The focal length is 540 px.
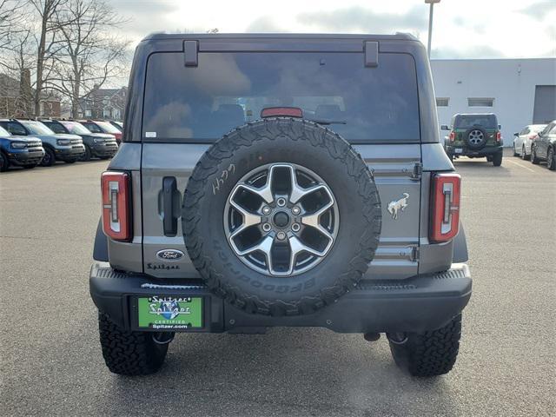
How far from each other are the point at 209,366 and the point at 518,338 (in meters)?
2.24

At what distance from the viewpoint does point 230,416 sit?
2.90 m

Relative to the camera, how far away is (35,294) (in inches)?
194

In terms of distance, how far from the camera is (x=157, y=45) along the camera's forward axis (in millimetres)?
2963

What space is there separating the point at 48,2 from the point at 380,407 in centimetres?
3987

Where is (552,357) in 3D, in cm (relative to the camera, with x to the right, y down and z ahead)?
(185, 100, 365)

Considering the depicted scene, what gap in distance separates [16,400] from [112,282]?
0.95 meters

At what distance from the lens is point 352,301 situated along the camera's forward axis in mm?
2723

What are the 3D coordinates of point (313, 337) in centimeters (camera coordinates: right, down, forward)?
(26, 95, 400)

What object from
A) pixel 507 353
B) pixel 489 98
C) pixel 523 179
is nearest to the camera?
pixel 507 353

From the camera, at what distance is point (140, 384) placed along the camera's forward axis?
3277mm

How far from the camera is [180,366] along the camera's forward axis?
139 inches

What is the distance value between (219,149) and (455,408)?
1.92 meters

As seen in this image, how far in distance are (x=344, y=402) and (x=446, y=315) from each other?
77 centimetres

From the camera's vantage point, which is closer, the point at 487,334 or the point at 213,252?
the point at 213,252

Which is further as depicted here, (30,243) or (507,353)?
(30,243)

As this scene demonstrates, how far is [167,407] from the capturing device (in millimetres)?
3006

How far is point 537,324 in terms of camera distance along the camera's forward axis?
4.23 metres

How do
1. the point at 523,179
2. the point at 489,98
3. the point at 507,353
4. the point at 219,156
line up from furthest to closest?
the point at 489,98, the point at 523,179, the point at 507,353, the point at 219,156

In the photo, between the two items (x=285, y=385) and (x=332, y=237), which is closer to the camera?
(x=332, y=237)

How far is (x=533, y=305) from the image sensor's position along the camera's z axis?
4.67 m

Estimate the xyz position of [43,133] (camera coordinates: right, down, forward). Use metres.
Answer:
(-8.63, -2.76, 19.97)

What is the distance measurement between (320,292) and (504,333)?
220 cm
